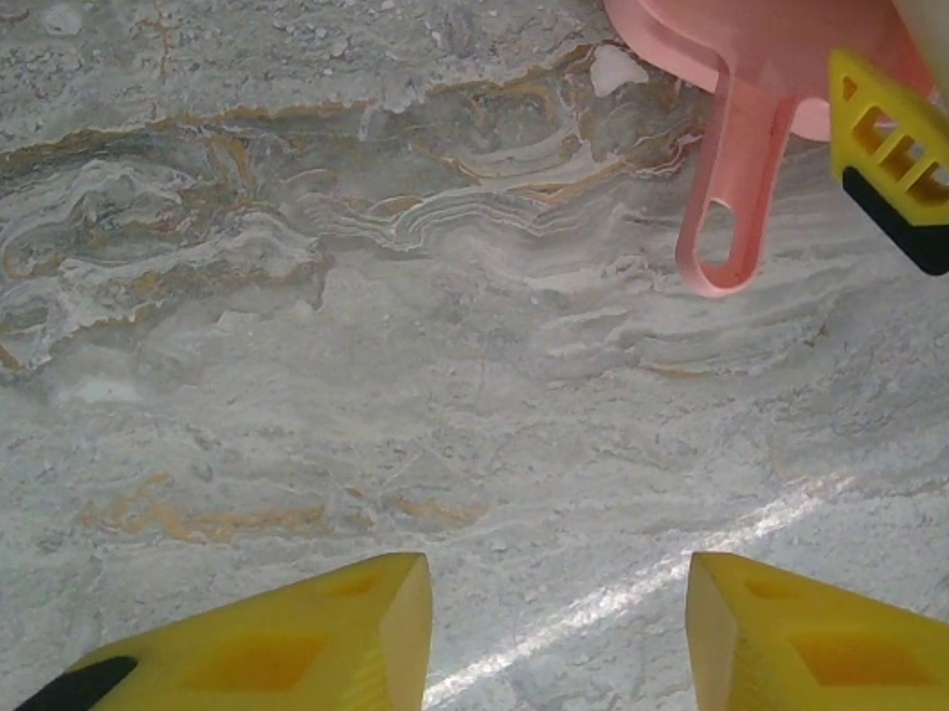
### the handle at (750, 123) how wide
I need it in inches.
1.0 inches.

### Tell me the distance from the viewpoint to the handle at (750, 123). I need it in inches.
9.3 inches.

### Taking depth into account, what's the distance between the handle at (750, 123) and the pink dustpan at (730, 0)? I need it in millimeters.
50 millimeters.

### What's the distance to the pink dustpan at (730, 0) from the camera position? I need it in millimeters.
250 millimeters.

